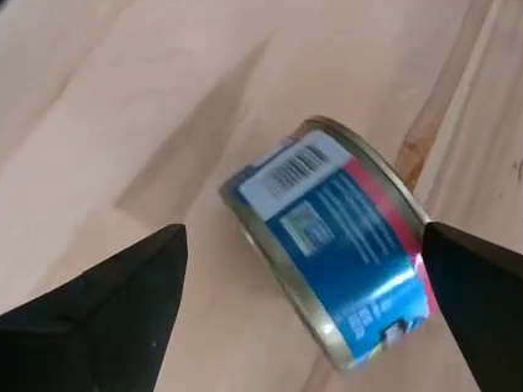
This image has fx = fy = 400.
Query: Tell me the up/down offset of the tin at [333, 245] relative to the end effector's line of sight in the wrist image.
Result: 2 mm down
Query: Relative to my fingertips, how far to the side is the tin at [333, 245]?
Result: 6 mm right
